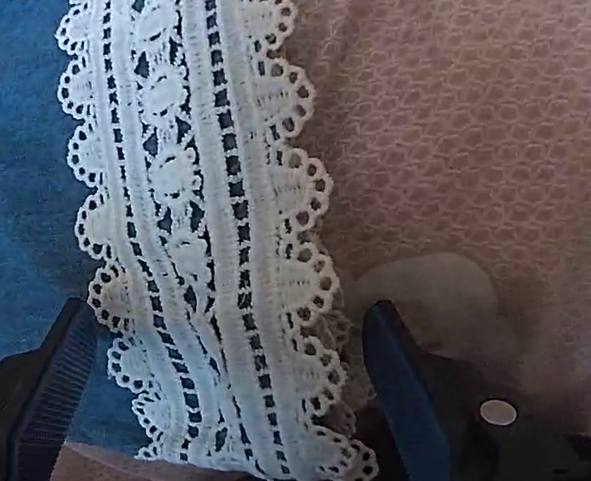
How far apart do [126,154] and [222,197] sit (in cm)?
3.4

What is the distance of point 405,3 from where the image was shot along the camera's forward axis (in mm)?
111

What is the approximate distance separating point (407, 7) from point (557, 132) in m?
0.046

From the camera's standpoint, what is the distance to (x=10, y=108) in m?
0.161

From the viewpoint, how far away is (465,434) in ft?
0.252

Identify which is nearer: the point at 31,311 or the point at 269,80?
the point at 269,80

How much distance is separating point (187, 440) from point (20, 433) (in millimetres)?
60

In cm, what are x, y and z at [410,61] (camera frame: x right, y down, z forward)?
(2.7, -4.0, 11.0)

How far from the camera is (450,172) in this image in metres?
0.109

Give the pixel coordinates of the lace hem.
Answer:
[192, 151]

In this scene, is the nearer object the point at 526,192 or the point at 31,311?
the point at 526,192

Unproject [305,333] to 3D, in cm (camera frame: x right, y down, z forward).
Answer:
(0.2, 2.0, 10.6)

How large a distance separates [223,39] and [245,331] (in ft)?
0.231

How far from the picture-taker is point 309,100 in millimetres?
107

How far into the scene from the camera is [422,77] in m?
0.109

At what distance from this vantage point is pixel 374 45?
11.3 centimetres

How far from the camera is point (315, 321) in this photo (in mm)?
105
